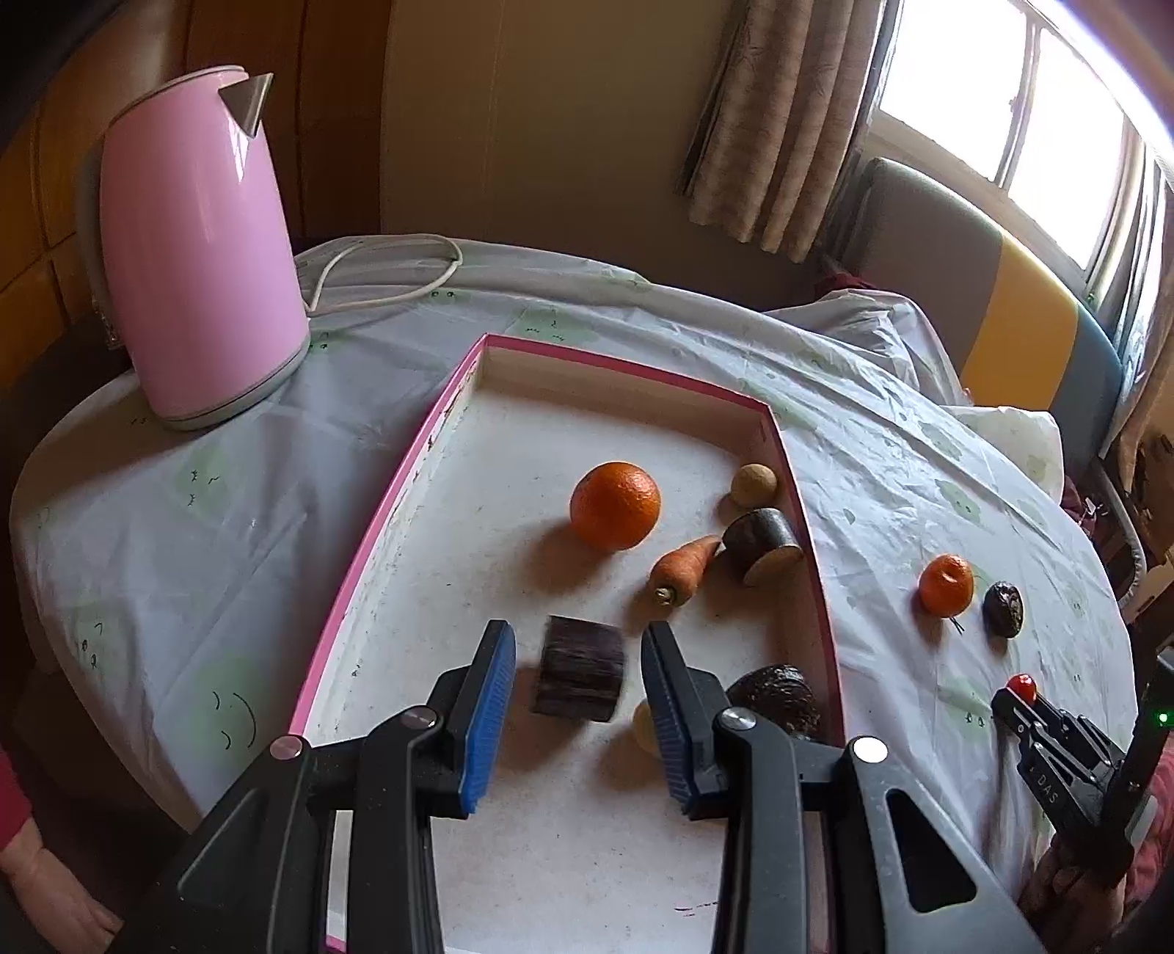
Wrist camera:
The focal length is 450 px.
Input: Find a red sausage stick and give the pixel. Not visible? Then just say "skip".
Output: skip
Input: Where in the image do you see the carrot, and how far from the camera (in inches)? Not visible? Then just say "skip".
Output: (684, 567), 7.2 inches
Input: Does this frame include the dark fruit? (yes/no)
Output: yes
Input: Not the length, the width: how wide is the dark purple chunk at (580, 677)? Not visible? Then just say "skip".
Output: 1.0 inches
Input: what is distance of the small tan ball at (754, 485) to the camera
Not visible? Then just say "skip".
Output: 9.0 inches
